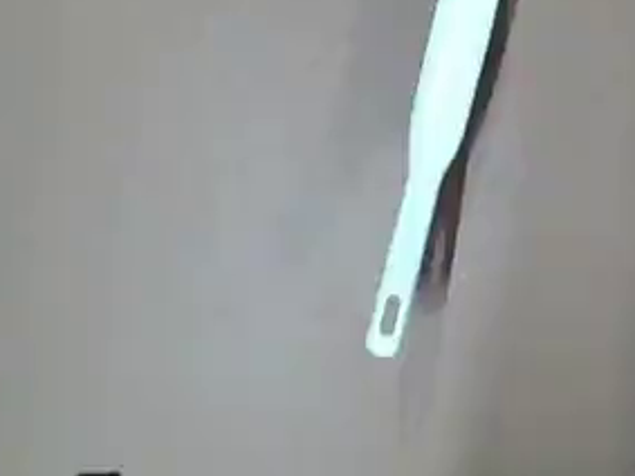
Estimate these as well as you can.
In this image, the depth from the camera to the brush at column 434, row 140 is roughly 0.580 meters.
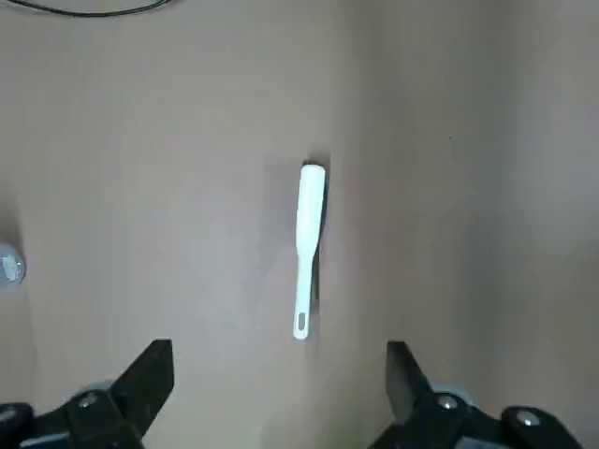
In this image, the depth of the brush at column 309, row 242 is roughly 0.581 meters.
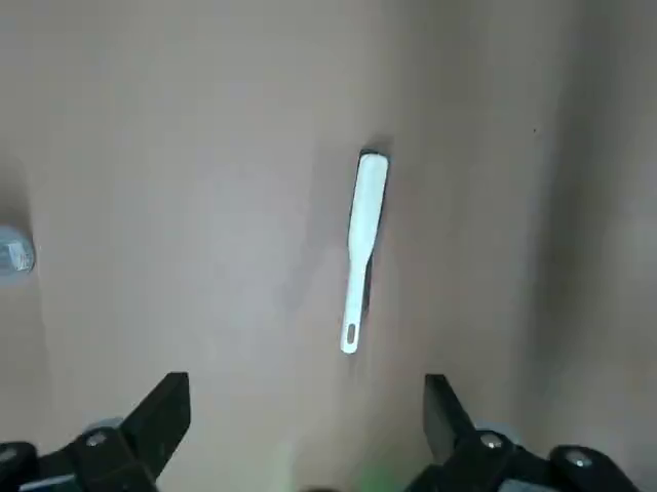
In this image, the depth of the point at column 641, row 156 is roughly 0.578 meters.
